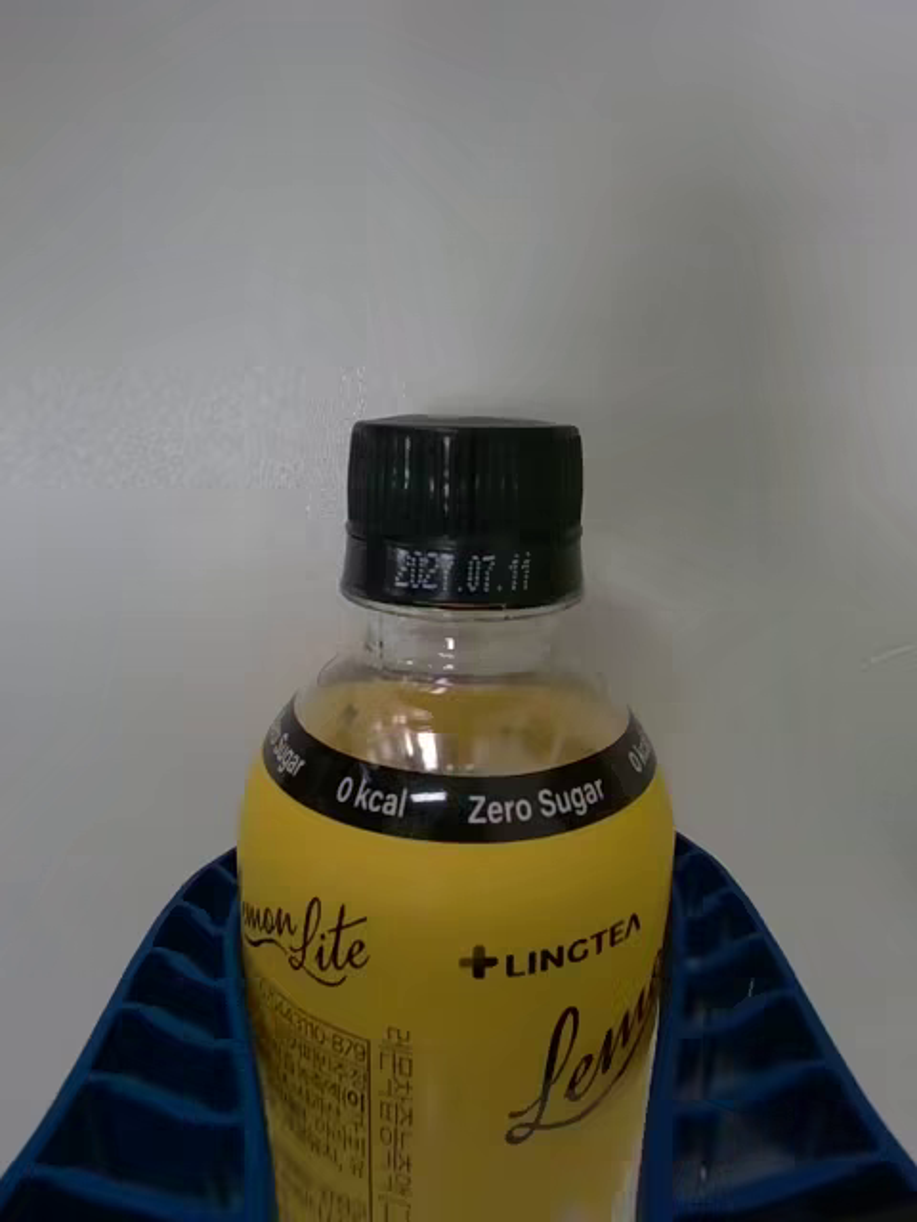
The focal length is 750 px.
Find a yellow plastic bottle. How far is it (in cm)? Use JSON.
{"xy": [459, 993], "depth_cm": 9.3}
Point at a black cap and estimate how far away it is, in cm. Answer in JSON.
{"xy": [467, 501], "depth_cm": 9.6}
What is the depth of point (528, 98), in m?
0.119
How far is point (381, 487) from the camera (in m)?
0.099
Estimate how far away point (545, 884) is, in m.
0.093
